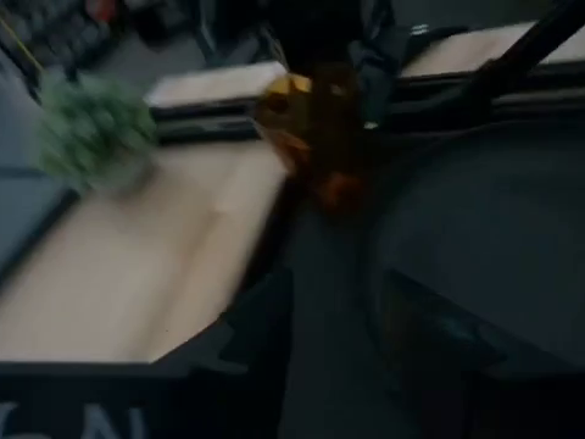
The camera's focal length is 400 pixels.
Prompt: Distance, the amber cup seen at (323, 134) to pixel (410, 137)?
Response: 12.5 centimetres

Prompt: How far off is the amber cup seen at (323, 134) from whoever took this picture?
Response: It's about 32.4 centimetres away.

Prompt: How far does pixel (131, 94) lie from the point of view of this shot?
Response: Around 50.0 centimetres.

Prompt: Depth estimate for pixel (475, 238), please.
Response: The camera is 30.8 centimetres from pixel (475, 238).

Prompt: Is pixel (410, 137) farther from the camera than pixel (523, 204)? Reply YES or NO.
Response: YES

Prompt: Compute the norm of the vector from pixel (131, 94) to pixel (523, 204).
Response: Close to 45.5 centimetres.

